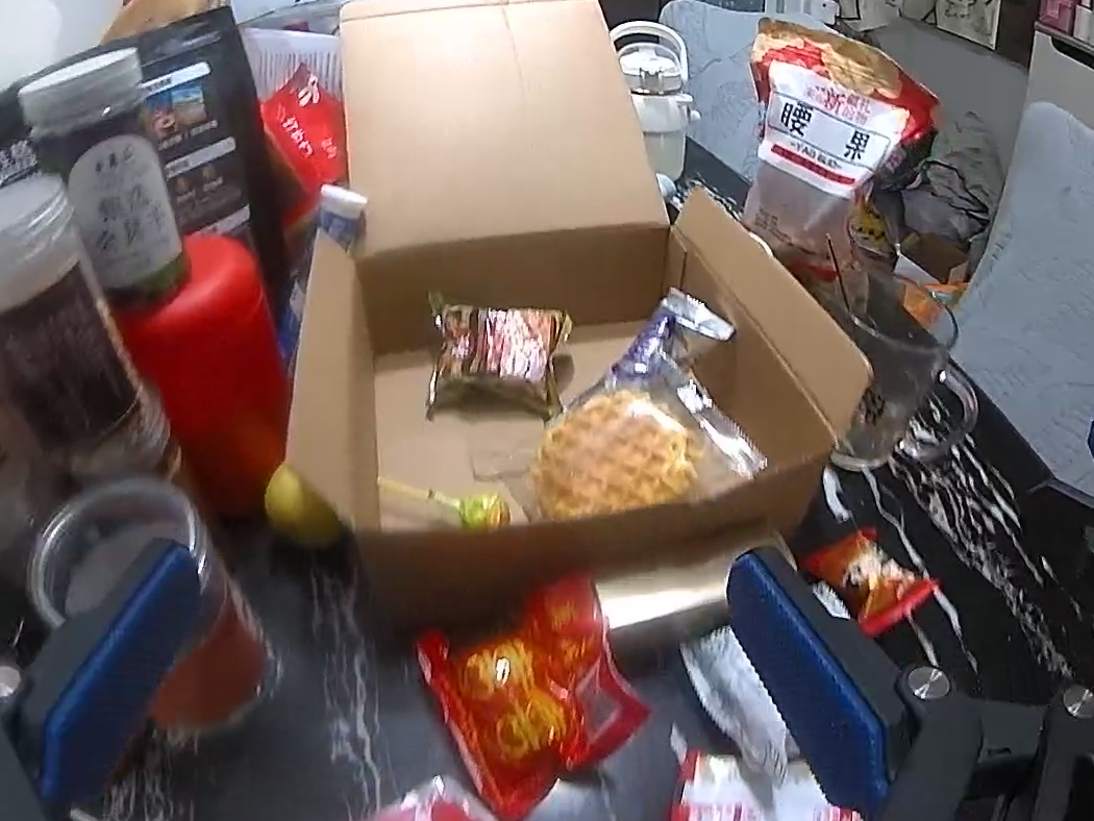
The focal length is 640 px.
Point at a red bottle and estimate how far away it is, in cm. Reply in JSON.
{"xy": [208, 363], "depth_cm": 30.6}
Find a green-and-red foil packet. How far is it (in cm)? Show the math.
Position in the image: (495, 357)
Endpoints: (437, 353), (555, 359)
Apparent size = √((555 - 437)² + (359 - 353)²) = 118 px
Actual size ≈ 8.1 cm
Depth = focal length · actual size / apparent size = 640 · 8.1 / 118 = 43.9 cm
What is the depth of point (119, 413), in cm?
25.1
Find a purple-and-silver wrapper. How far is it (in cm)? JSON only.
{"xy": [667, 331], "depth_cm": 38.8}
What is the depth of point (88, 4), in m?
0.600
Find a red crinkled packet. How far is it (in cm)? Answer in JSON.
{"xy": [526, 691], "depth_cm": 25.1}
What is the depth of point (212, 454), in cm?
33.5
